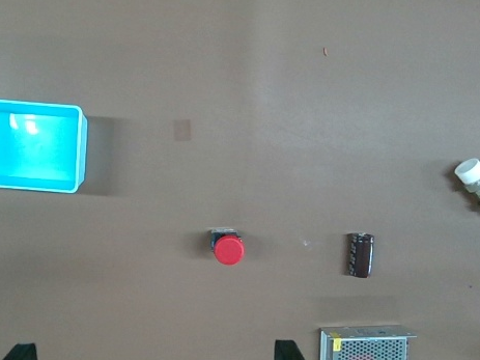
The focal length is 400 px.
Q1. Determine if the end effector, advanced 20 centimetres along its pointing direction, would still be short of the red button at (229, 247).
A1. Yes

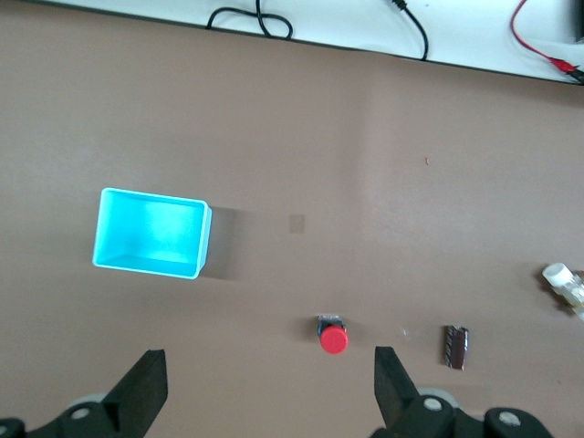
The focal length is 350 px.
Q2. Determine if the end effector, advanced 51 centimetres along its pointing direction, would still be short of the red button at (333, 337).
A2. No

